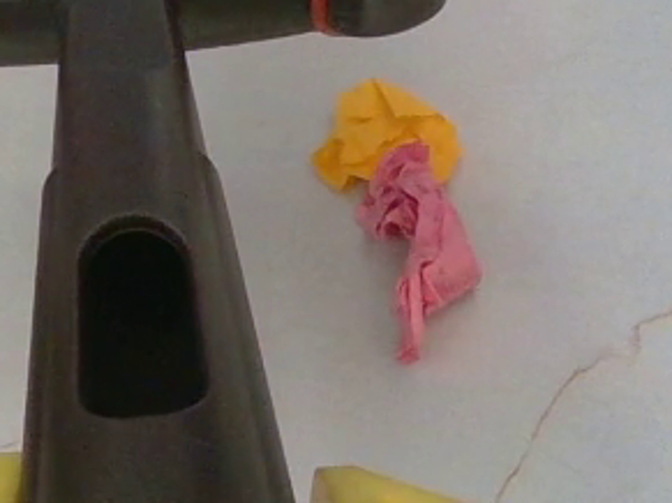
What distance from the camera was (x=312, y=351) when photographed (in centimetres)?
28.8

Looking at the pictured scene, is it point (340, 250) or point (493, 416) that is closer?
point (493, 416)

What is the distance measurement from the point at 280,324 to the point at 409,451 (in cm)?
5.6

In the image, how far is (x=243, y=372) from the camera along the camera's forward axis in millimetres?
83

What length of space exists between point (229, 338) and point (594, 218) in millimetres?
249

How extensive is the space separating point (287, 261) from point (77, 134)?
0.20m

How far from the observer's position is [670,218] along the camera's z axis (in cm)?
31.4

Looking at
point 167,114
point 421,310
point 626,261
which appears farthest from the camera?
point 626,261

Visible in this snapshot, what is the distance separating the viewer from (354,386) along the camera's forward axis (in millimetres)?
281

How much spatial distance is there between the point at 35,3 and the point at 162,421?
0.09m

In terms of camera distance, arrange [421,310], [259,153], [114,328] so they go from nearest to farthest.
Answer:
1. [114,328]
2. [421,310]
3. [259,153]

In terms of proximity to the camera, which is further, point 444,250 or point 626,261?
point 626,261

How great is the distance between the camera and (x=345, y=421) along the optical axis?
0.903 feet

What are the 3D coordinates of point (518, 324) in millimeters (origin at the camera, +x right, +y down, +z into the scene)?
(54, 22, 293)

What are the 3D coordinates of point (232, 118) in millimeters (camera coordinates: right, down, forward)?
(-40, -51, 344)

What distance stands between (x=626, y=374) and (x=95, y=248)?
0.22m

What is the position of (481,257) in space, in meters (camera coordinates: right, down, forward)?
(0.046, 0.001, 0.306)

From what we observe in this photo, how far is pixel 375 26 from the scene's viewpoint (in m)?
0.16

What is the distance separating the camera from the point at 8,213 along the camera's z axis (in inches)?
12.65

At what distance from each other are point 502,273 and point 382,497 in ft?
0.73

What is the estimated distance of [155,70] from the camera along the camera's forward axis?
4.72 inches

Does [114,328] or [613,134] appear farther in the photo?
[613,134]

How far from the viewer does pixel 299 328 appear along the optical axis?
29.3 centimetres
